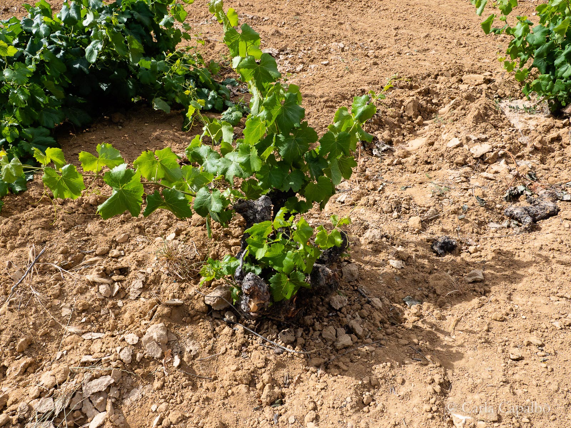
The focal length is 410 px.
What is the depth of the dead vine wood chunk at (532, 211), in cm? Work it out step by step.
Opposite edges: (504, 215), (557, 196)
Physical size ≈ 40.7 cm
Size in the image = √((557 − 504)² + (215 − 196)²) = 56 px
Depth = focal length × physical size ÷ size in the image = 410 × 40.7 ÷ 56 = 298.0 cm
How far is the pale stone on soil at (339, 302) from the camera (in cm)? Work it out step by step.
Opposite edges: (329, 302), (347, 302)
Physical size ≈ 10.8 cm
Size in the image = 347 − 329 = 18 px
Depth = focal length × physical size ÷ size in the image = 410 × 10.8 ÷ 18 = 246.0 cm
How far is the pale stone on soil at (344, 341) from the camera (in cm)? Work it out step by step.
Opposite edges: (334, 345), (351, 339)
Physical size ≈ 9.8 cm
Size in the image = √((351 − 334)² + (345 − 339)²) = 18 px
Depth = focal length × physical size ÷ size in the image = 410 × 9.8 ÷ 18 = 223.2 cm
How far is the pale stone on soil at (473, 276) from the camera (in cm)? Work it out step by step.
Opposite edges: (464, 277), (483, 276)
Physical size ≈ 12.0 cm
Size in the image = √((483 − 464)² + (277 − 276)²) = 19 px
Depth = focal length × physical size ÷ size in the image = 410 × 12.0 ÷ 19 = 258.9 cm
